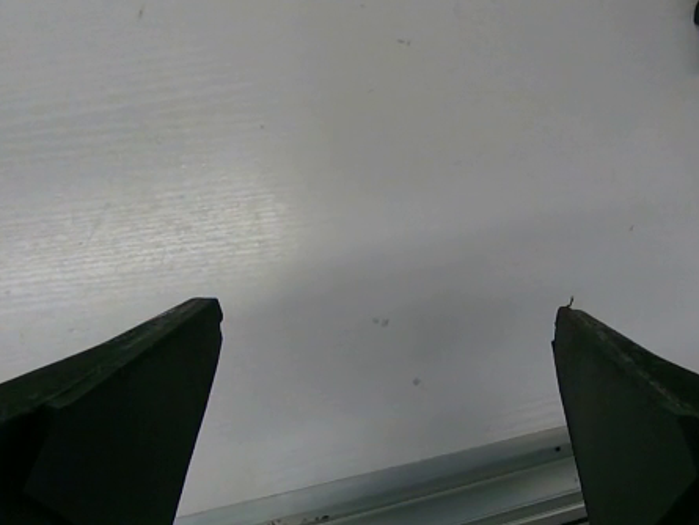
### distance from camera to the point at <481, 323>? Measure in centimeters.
Its depth is about 35.5 centimeters.

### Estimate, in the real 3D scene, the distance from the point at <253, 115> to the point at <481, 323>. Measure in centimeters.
Best guess: 17.3 centimeters.

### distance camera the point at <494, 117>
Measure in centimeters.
Approximately 35.4 centimeters.

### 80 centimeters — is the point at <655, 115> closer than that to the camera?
yes

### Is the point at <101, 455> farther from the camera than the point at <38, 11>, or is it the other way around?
That's the point at <38, 11>.

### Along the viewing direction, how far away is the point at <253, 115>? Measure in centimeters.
34.1 centimeters or so.

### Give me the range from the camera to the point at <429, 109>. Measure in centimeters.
Approximately 35.0 centimeters.

